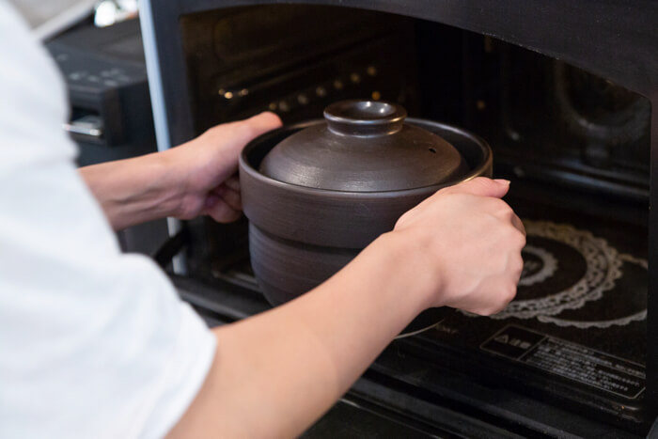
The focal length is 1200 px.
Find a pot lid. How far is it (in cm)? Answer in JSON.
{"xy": [364, 151], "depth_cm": 94.3}
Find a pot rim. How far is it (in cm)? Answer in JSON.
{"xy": [365, 195], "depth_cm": 89.1}
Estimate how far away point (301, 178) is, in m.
0.95
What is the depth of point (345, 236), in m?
0.90
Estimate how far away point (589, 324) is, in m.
1.07
